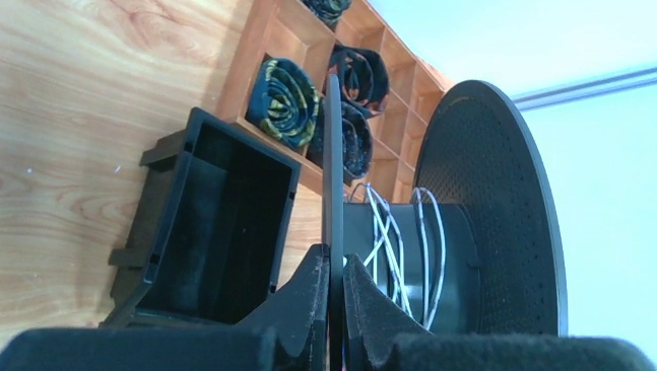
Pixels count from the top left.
[request] How much distance lies between the spot at (591, 22) and the spot at (196, 302), point to point? Use mm. No need to be exact. Leave out the unit.
[reply] 673
[request] Which sits further from the lens, the spot at (591, 22) or the spot at (258, 56)?
[reply] spot at (591, 22)
[request] camera to the spot at (645, 163) distance pls
Use mm. No need to be exact. Leave out the unit.
[reply] 748
